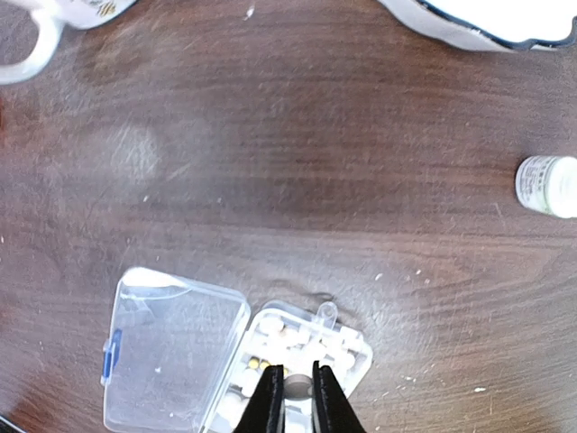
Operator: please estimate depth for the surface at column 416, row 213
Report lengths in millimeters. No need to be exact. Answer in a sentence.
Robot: The surface at column 416, row 213 sits about 145 millimetres away.
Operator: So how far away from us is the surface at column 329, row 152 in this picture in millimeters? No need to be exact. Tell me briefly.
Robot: Approximately 143 millimetres.
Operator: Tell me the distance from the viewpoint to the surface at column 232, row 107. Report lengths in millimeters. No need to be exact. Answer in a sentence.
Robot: I'd say 142 millimetres.
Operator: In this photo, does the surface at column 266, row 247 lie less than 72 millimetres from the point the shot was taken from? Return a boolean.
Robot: false
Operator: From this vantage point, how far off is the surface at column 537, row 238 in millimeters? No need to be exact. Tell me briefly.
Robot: 141 millimetres, roughly.
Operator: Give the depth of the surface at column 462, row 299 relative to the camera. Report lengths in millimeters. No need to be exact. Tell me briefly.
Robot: About 150 millimetres from the camera.
